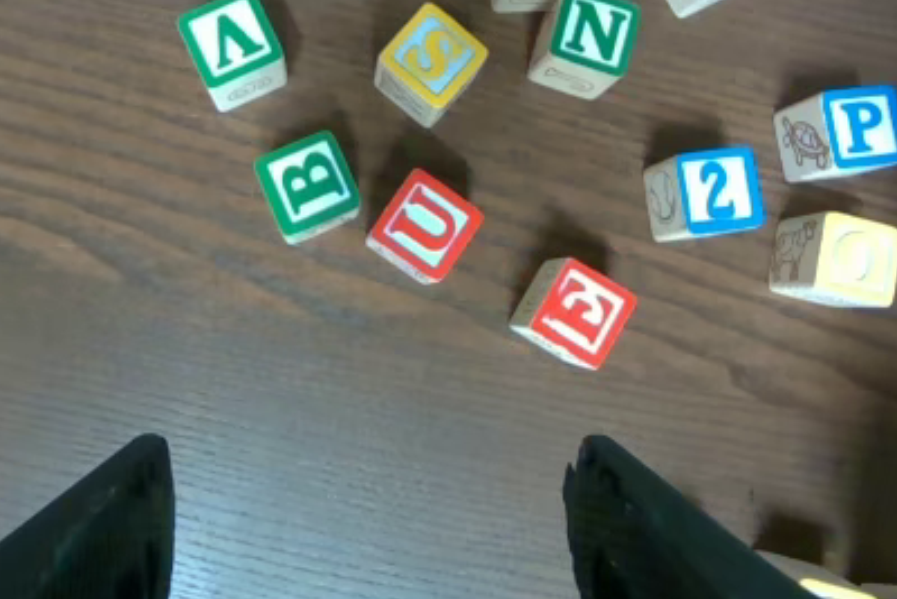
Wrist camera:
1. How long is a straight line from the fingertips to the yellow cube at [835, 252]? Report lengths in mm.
241
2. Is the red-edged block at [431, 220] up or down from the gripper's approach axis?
down
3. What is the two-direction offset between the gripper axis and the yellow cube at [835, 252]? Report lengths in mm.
171 right, then 54 down
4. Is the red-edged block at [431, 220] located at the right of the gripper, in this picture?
yes
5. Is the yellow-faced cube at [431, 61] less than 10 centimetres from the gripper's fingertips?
no
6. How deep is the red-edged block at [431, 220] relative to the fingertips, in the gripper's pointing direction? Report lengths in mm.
159
